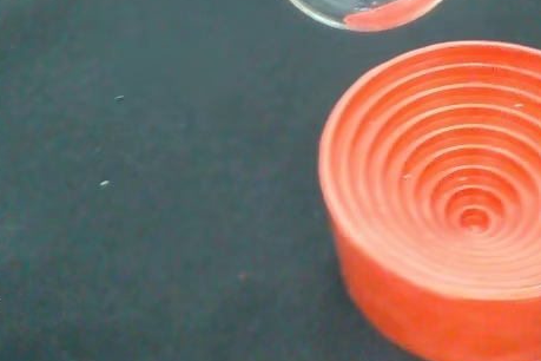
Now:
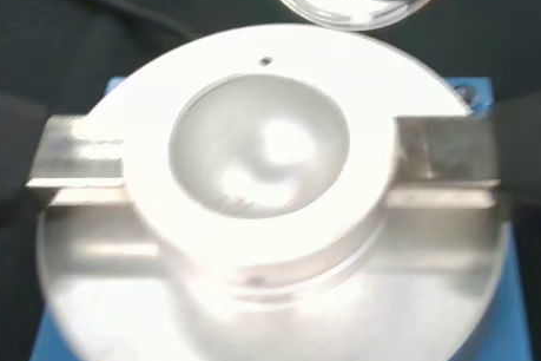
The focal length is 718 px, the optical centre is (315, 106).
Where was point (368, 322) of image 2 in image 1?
out of view
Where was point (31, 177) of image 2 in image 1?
out of view
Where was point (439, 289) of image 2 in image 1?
out of view
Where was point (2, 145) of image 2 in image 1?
out of view
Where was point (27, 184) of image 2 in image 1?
out of view
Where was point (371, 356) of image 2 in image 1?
out of view
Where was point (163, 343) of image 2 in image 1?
out of view
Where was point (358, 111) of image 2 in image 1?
out of view
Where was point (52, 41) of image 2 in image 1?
out of view
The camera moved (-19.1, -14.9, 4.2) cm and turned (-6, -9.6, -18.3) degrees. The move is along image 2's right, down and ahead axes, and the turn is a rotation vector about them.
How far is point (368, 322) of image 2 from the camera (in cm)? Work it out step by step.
Same point in image 1: out of view, so can't triangulate
Estimated depth ≈ 20.3 cm
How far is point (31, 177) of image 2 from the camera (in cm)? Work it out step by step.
Same point in image 1: out of view, so can't triangulate
Estimated depth ≈ 21.0 cm
